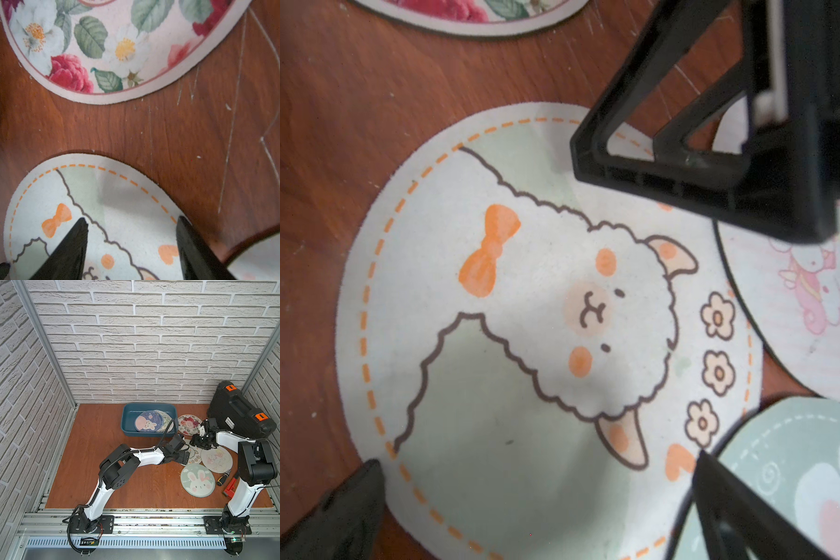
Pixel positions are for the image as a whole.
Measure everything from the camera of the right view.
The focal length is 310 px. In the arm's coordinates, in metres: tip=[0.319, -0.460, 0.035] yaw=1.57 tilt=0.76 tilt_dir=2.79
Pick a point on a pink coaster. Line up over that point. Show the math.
Pink coaster: pixel (837, 309)
Spot straight below the gripper: (527, 450)
Gap right in the picture ≈ 0.173 m
Gap up in the picture ≈ 0.054 m
Picture right, in the arm's axes = (cos(yaw), sin(yaw)) = (cos(1.57), sin(1.57)) = (0.001, 1.000)
Picture up, in the arm's axes = (-sin(yaw), cos(yaw)) = (-1.000, 0.001)
Move = gap right · picture right + gap up · picture up = 0.173 · (0.001, 1.000) + 0.054 · (-1.000, 0.001) = (-0.054, 0.173) m
New position = tip + move = (0.319, -0.460) + (-0.054, 0.173) = (0.265, -0.287) m
Length of the move = √((-0.054)² + 0.173²) = 0.181 m
Already lined up (within 0.02 m)? 0.181 ≥ 0.02, so no
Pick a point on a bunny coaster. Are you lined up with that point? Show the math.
Bunny coaster: pixel (817, 484)
Spot straight below the gripper: (527, 450)
Gap right in the picture ≈ 0.139 m
Gap up in the picture ≈ -0.024 m
Picture right, in the arm's axes = (cos(yaw), sin(yaw)) = (cos(1.57), sin(1.57)) = (0.001, 1.000)
Picture up, in the arm's axes = (-sin(yaw), cos(yaw)) = (-1.000, 0.001)
Move = gap right · picture right + gap up · picture up = 0.139 · (0.001, 1.000) + (-0.024) · (-1.000, 0.001) = (0.024, 0.139) m
New position = tip + move = (0.319, -0.460) + (0.024, 0.139) = (0.343, -0.321) m
Length of the move = √(0.024² + 0.139²) = 0.141 m
Lined up (within 0.02 m)? 0.141 ≥ 0.02, so no
